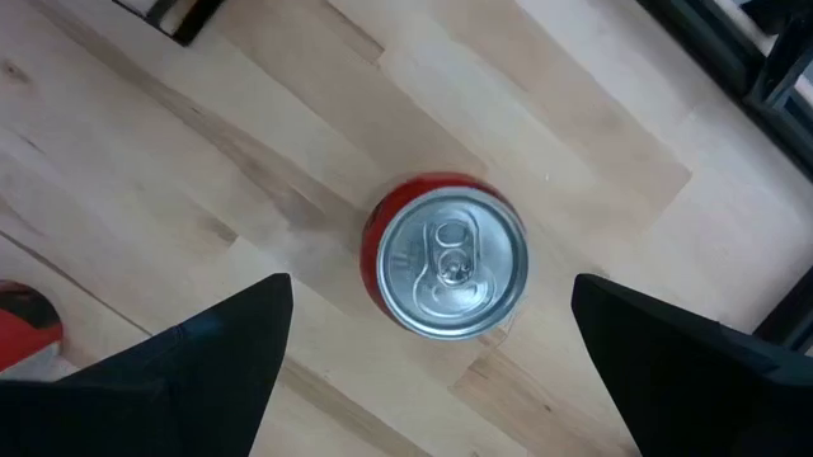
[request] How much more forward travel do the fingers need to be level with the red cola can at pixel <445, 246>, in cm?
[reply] approximately 3.5 centimeters
